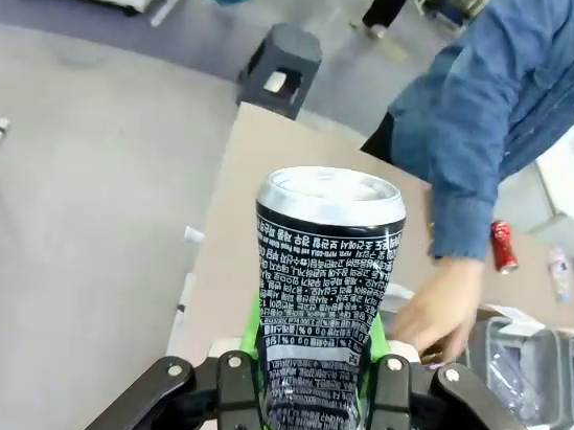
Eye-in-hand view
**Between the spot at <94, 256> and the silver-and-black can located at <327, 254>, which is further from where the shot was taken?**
The spot at <94, 256>

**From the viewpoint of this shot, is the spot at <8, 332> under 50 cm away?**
No

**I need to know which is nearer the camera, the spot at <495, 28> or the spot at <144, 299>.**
The spot at <495, 28>

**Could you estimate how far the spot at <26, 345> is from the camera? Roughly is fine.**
102 cm

